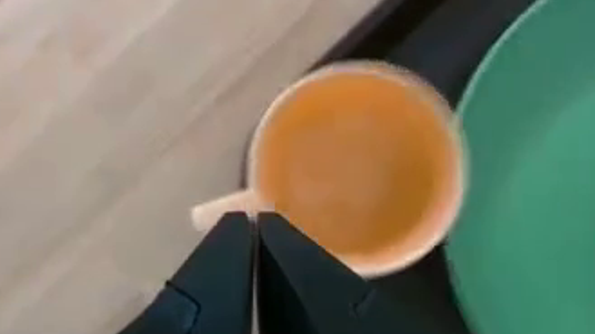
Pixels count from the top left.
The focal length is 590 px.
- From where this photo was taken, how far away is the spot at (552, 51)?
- 31.2 centimeters.
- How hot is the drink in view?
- Can't tell from a photo
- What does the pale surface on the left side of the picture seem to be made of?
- Wood, or something wood-look
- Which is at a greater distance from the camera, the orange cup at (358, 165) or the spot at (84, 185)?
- The spot at (84, 185).
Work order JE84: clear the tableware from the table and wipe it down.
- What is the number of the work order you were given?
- JE84
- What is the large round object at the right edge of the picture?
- A green plate or dish
